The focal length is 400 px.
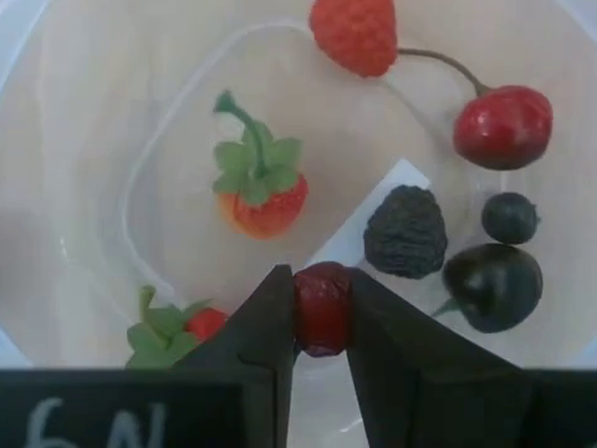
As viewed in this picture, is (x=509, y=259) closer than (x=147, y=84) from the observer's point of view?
Yes

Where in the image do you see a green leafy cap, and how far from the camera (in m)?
[259,187], 0.128 m

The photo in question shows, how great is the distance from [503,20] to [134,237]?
152mm

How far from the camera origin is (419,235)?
4.79 inches

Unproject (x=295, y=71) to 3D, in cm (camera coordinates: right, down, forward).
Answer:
(-0.1, -5.0, 13.4)

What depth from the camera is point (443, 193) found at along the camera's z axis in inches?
5.22

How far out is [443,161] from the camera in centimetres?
13.2

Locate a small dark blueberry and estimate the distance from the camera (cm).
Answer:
(509, 217), 11.8 cm

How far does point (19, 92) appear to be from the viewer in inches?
5.82

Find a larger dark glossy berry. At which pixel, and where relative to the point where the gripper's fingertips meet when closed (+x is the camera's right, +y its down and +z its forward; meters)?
[494,285], offset (0.048, -0.001, 0.008)

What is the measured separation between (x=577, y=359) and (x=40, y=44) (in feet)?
0.734

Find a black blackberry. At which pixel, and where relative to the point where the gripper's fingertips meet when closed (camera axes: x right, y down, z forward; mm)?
(406, 233), offset (24, -16, 13)

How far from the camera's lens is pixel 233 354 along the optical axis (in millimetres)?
61

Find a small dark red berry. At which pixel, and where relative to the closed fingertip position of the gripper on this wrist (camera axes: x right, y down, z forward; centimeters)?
(321, 305), offset (-0.2, 0.0, -1.6)

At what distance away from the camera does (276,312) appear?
76 mm

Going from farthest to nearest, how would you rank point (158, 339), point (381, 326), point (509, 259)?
point (158, 339), point (509, 259), point (381, 326)

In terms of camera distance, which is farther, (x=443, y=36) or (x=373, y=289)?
(x=443, y=36)

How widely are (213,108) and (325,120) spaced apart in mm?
39

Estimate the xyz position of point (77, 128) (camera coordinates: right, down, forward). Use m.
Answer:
(-0.082, -0.035, 0.147)

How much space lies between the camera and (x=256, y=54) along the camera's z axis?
0.134 m

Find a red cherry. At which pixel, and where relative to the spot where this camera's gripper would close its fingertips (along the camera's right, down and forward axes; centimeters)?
[504, 125], offset (4.6, -4.4, -0.3)

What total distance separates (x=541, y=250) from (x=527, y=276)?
1.39 inches

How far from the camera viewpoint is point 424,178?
13.3 centimetres
